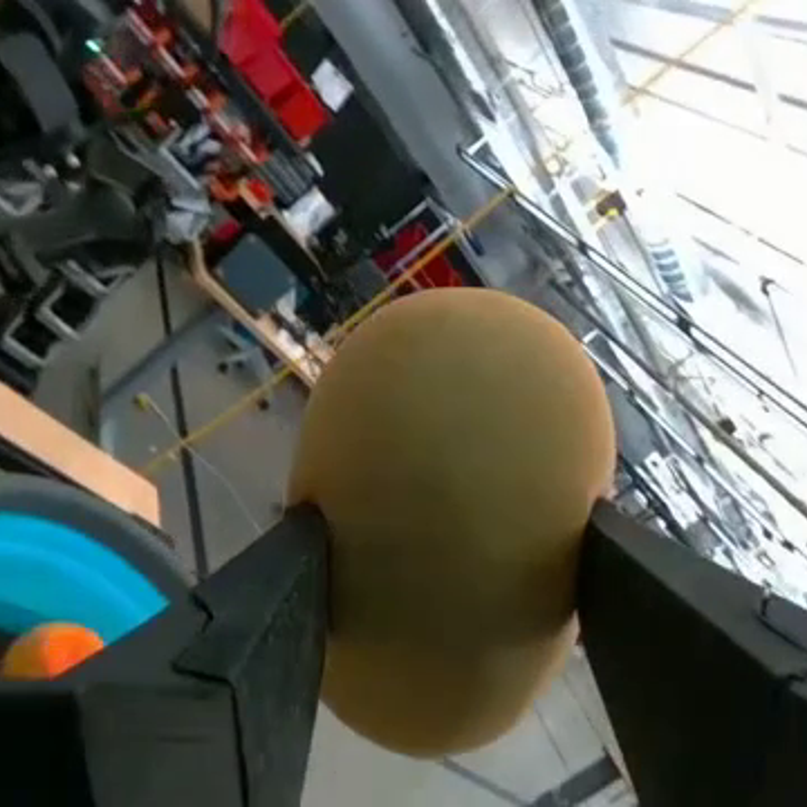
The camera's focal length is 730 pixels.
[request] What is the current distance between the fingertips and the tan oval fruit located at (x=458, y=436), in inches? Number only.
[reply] 0.8
